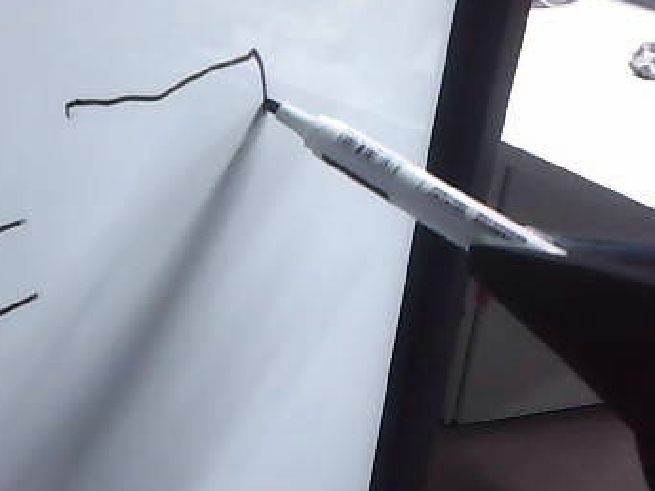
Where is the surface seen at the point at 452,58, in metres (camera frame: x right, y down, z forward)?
(0.055, -0.084, 0.390)

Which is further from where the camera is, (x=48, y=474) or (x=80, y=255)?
(x=48, y=474)

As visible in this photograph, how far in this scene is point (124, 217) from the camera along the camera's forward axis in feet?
0.93

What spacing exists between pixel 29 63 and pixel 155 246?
0.09 m

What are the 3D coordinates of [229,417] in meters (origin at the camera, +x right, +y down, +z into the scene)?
(-0.043, 0.076, 0.380)

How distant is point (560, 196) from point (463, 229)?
661mm

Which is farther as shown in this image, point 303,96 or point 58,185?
point 303,96

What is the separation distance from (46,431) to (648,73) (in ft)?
3.43

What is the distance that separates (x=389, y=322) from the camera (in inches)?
17.94

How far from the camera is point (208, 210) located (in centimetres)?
31.2

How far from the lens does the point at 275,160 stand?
12.94 inches

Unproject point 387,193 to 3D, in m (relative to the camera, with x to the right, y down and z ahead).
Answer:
(0.020, -0.018, 0.292)

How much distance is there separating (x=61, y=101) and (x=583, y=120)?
857 mm

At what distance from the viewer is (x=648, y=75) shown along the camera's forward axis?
3.799ft

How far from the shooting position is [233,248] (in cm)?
33.2

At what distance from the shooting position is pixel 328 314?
16.00 inches

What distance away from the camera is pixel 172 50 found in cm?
26.8

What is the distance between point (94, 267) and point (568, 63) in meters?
1.02

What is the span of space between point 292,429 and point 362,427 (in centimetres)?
7.0

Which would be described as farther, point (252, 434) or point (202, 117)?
point (252, 434)

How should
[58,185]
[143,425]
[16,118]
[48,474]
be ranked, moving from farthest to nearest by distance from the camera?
1. [143,425]
2. [48,474]
3. [58,185]
4. [16,118]

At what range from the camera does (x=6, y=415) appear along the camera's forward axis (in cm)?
28.0

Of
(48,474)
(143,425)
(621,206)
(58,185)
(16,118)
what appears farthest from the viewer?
(621,206)
